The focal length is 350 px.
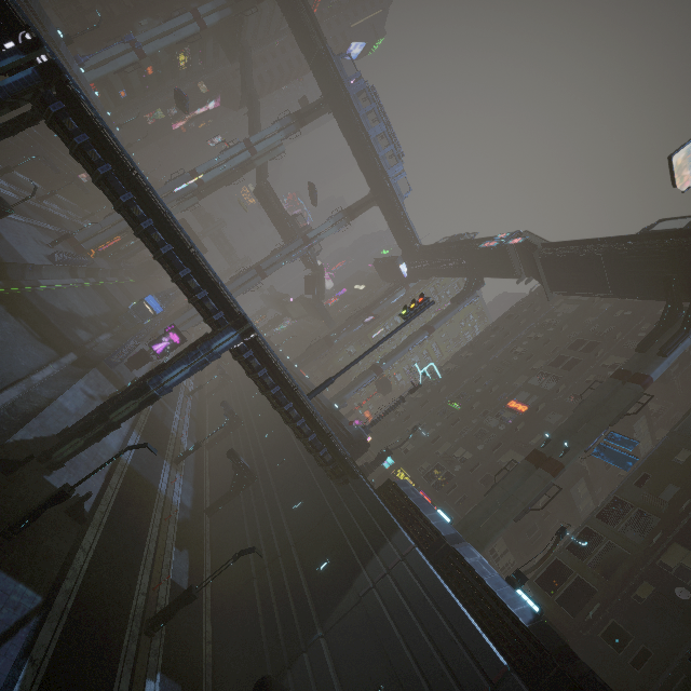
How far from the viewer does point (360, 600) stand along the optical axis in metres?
16.9

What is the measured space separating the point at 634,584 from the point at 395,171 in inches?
2089

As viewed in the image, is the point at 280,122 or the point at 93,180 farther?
the point at 280,122

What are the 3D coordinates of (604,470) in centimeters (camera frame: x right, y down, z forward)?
(2589, 1249, 3459)

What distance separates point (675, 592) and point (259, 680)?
22.8m

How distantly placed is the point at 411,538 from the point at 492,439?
17854 mm

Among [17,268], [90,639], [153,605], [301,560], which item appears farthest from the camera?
[17,268]

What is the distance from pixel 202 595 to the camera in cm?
2109

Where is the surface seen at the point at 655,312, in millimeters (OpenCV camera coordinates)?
(33439, -3547, 37219)

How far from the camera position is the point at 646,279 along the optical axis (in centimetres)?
2673

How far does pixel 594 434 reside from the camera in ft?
72.8

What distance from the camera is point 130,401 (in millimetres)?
17594

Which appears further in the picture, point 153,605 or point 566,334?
point 566,334

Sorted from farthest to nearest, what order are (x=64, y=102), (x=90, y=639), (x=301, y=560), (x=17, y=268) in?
1. (x=17, y=268)
2. (x=301, y=560)
3. (x=64, y=102)
4. (x=90, y=639)

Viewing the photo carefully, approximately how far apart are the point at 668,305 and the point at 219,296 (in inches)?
1229

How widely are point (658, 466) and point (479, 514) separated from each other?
13265mm

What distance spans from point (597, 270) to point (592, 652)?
1058 inches

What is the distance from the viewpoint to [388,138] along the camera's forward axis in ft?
170

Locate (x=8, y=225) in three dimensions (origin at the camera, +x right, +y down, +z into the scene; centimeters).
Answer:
(-3128, -1116, 3203)

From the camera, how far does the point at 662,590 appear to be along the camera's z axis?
19797mm

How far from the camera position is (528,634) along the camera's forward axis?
1299 centimetres

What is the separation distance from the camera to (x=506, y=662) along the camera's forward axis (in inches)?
492

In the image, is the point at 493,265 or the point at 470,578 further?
the point at 493,265
